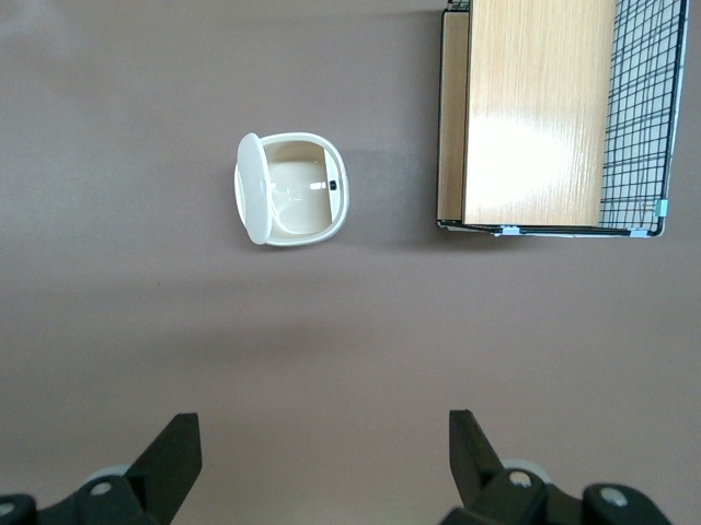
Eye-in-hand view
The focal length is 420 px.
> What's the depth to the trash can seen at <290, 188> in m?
Estimated at 0.618 meters.
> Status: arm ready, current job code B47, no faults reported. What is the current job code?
B47
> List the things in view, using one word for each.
Container, basket, boards, gripper
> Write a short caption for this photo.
A small white container with an open lid sits on a plain surface near a black wire basket holding wooden boards.
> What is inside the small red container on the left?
The small container is white, not red, and it looks empty.
